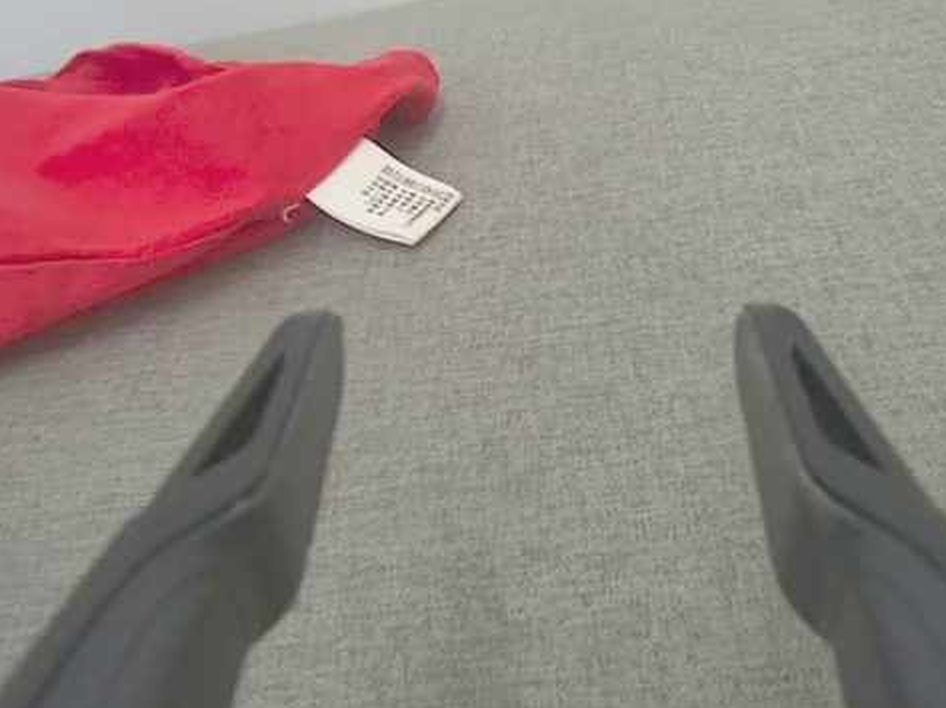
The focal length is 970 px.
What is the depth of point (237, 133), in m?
0.252
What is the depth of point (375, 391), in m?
0.211
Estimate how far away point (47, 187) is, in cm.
24.4
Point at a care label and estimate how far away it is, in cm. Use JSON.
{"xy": [385, 199], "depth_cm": 25.6}
